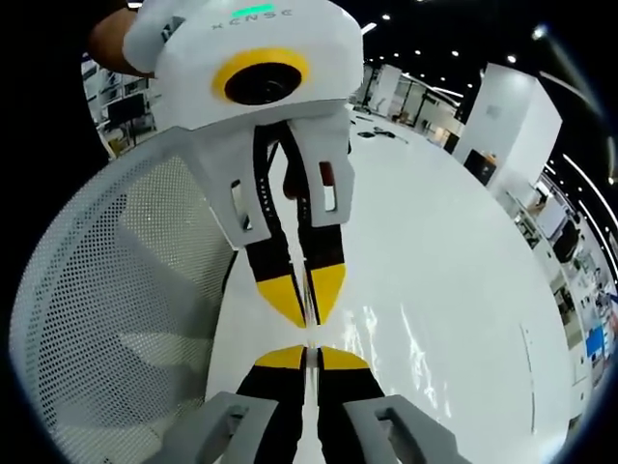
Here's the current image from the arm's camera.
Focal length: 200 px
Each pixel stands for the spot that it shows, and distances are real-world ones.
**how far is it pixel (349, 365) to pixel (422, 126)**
About 683.8 cm.

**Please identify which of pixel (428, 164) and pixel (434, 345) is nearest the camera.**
Pixel (434, 345).

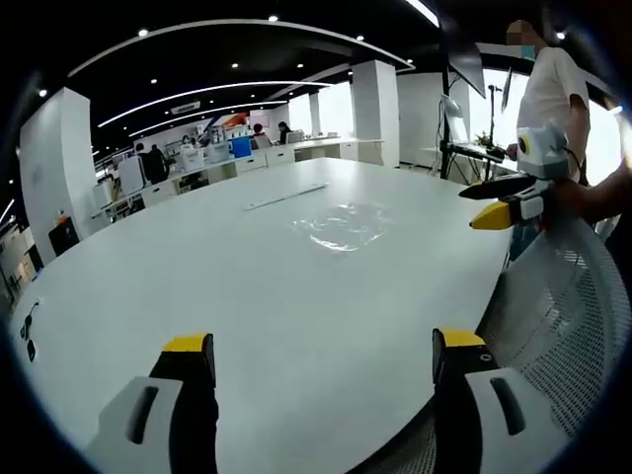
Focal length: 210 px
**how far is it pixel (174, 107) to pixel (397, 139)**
About 544.7 cm.

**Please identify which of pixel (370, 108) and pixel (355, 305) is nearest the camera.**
Pixel (355, 305).

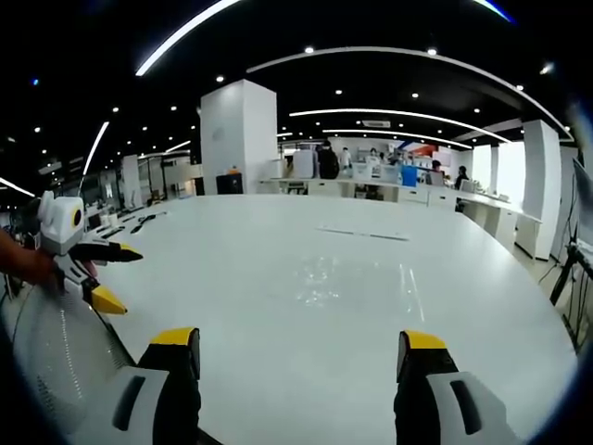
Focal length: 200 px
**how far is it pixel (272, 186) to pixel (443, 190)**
About 259.0 cm.

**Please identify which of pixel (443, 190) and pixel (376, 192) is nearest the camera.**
Pixel (443, 190).

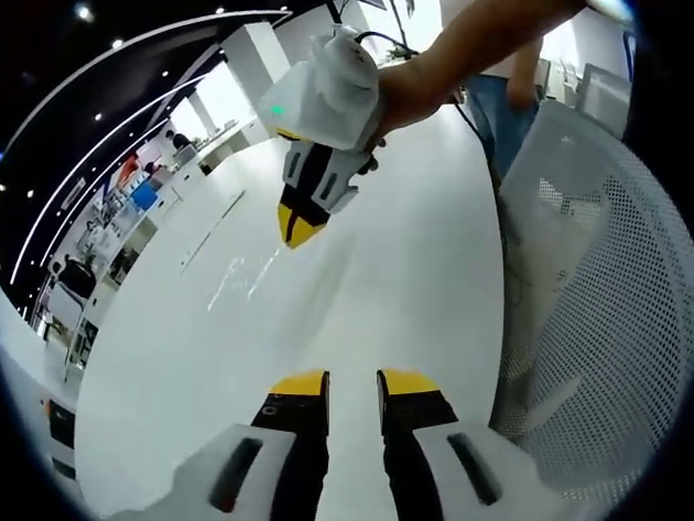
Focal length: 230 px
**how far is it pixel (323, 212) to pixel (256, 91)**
About 429.5 cm.

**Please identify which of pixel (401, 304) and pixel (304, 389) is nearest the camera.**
Pixel (304, 389).

